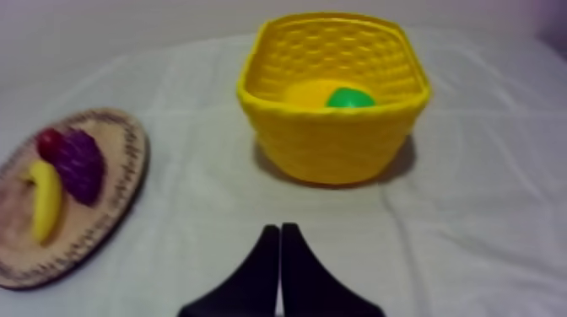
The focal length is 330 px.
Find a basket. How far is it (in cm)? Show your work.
Pixel: (338, 145)
Edges: (237, 95), (428, 102)
Size in pixels = √((428 − 237)² + (102 − 95)²) = 191 px
Physical size ≈ 16.7 cm
Distance = focal length × physical size / size in pixels = 330 × 16.7 / 191 = 28.9 cm
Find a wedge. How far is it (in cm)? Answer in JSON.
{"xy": [349, 98], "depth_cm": 36.6}
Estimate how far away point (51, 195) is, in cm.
30.1
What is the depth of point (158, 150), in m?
0.386
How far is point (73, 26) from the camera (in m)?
0.535
